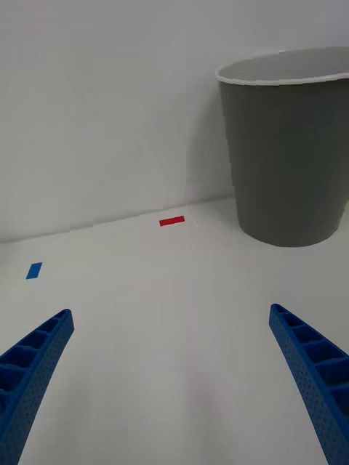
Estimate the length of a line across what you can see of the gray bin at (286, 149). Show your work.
Actual size ~ 28.9 cm
Edge pixels: (282, 51), (297, 246)
Apparent size = sqrt((297 - 282)**2 + (246 - 51)**2) = 196 px
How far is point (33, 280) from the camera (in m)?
0.45
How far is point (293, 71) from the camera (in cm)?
42.5
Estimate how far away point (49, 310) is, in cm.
39.1
